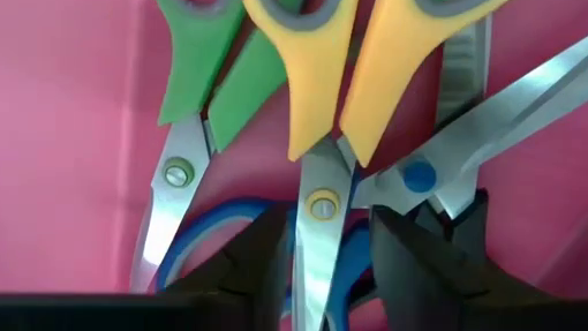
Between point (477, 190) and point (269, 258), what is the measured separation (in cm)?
8.9

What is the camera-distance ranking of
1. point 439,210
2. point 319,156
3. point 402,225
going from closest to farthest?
1. point 402,225
2. point 319,156
3. point 439,210

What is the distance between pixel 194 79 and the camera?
11.0cm

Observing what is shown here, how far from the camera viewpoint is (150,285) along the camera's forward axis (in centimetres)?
15.3

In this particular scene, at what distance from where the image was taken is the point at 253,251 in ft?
0.243

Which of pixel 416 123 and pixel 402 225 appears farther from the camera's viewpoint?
pixel 416 123

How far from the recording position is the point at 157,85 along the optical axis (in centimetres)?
12.3

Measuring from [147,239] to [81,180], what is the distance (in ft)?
0.122

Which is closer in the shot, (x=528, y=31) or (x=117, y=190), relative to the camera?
(x=528, y=31)

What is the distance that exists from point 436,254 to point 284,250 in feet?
0.119

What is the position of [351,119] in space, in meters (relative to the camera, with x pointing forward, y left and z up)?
(0.098, -0.015, 0.012)

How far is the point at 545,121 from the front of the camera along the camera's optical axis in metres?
0.109

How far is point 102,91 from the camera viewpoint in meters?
0.129

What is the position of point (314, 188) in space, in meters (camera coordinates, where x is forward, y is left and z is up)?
(0.112, -0.006, -0.007)

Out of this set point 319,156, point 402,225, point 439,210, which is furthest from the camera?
point 439,210

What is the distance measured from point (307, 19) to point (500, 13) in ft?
0.196

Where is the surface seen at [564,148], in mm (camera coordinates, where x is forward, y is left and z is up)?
(122, -89, 6)

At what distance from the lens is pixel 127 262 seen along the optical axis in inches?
6.53

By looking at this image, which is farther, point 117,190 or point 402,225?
point 117,190

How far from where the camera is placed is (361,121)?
98 millimetres

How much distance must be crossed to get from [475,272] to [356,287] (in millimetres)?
84

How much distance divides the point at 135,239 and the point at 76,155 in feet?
0.137

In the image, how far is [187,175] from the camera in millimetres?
128
